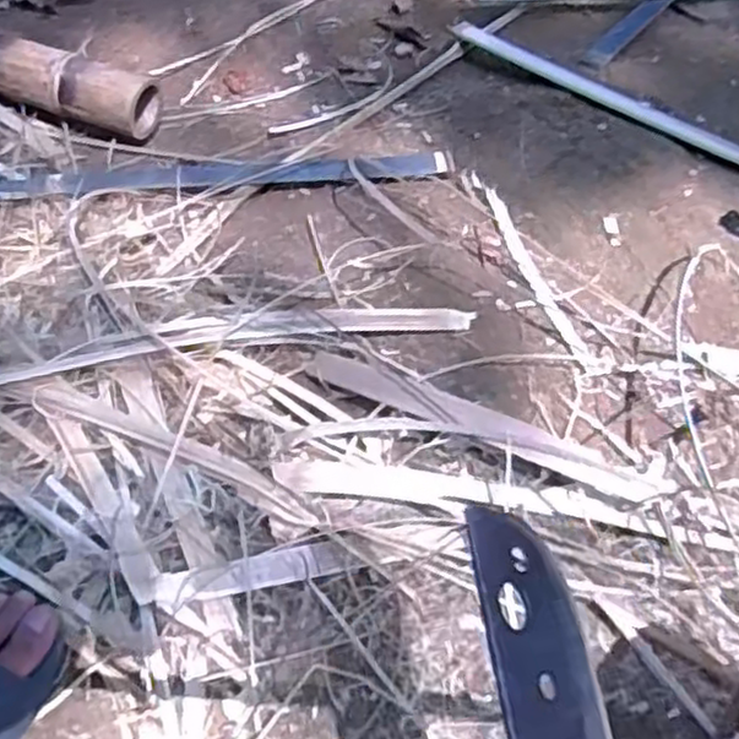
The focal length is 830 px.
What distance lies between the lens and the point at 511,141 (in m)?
1.062

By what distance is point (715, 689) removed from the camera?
2.123 feet

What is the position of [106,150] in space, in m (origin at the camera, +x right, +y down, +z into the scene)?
(-0.337, -0.280, 1.016)

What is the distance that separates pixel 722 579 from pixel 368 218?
1.622 ft

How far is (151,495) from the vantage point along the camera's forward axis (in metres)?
0.695

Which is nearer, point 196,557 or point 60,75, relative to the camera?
point 196,557

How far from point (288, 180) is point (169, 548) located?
46.8cm

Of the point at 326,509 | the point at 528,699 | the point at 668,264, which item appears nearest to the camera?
the point at 528,699

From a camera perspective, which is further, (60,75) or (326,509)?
(60,75)

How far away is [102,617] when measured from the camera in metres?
0.651

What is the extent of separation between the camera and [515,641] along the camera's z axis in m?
0.377

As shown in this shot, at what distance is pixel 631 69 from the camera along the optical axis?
48.63 inches

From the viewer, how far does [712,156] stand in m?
1.089

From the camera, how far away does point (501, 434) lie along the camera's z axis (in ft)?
2.278

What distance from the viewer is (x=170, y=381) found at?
76.3 cm

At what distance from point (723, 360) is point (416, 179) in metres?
0.383

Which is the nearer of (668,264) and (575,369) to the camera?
(575,369)

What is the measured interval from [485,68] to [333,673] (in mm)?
892

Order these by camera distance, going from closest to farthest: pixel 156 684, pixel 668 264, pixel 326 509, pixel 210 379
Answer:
pixel 156 684 < pixel 326 509 < pixel 210 379 < pixel 668 264

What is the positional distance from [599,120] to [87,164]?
66.2 cm

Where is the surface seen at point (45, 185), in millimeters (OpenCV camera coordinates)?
(-377, -214, 923)

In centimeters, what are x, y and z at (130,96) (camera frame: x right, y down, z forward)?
(-29.0, -33.2, 96.3)

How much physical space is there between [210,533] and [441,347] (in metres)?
0.296
